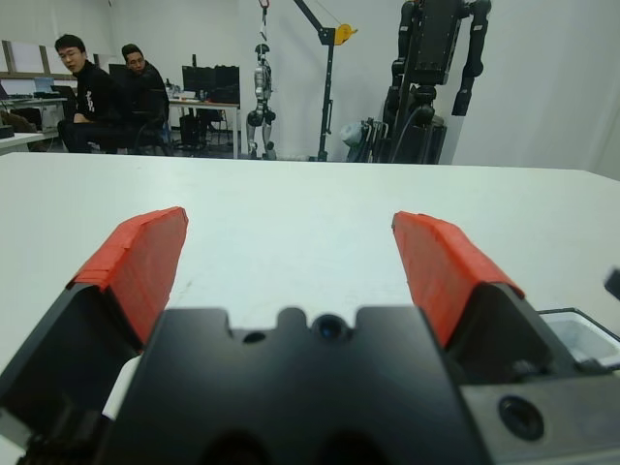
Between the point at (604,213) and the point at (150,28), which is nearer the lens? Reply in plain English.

The point at (604,213) is nearer the lens.

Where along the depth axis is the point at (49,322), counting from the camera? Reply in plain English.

I'd estimate 0.06 meters.

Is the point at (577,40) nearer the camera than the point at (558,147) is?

Yes.

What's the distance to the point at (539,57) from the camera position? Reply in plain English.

The depth is 2.11 meters.

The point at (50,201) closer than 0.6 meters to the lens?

Yes.

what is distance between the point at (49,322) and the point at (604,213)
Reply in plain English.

Just about 0.66 meters.

